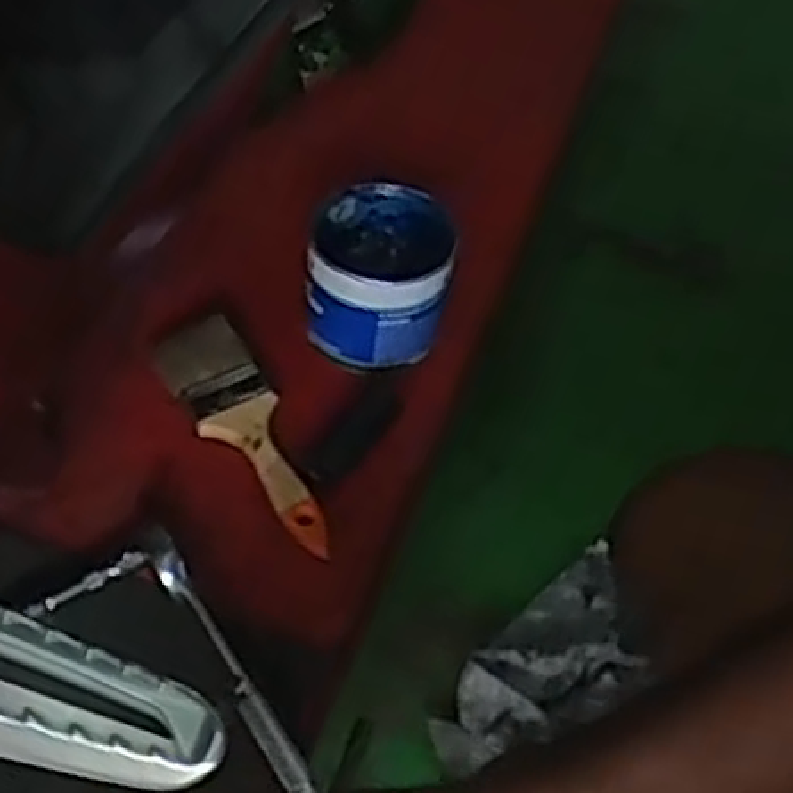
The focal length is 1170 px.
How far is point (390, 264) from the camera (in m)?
0.784
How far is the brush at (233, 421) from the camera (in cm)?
77.9
